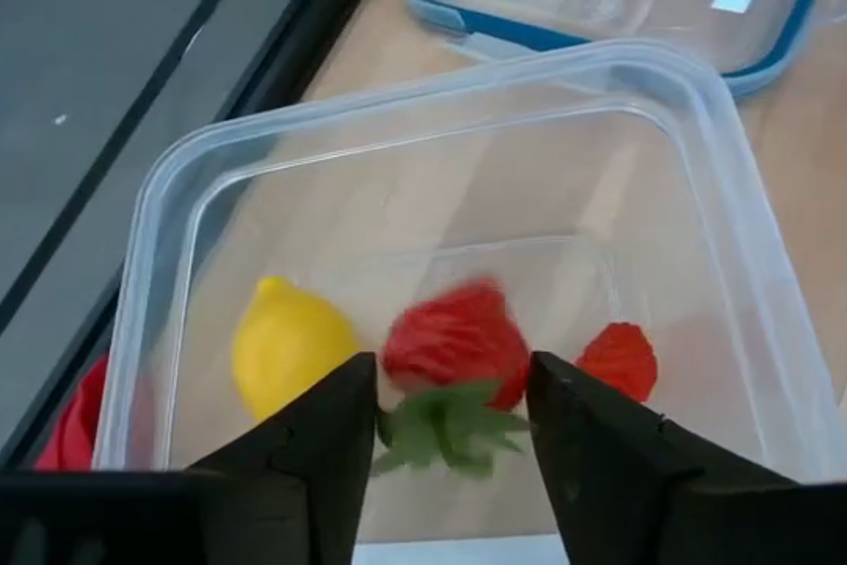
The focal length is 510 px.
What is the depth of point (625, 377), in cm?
15.1
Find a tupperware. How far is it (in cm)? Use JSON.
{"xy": [719, 204], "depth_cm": 11.6}
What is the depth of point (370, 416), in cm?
9.2
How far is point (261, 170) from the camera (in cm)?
17.0
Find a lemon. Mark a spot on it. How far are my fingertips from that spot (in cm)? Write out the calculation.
Where the fingertips would meet: at (456, 376), depth ≈ 11.0 cm
Lemon: at (287, 341), depth ≈ 15.7 cm
Ahead = object depth − fingertip depth = 15.7 − 11.0 = 4.7 cm
Right of the fingertips ≈ -4.8 cm
Down from the fingertips ≈ -0.2 cm
Total distance = √(ahead² + right² + down²) = √(4.7² + (-4.8)² + (-0.2)²) = 6.7 cm
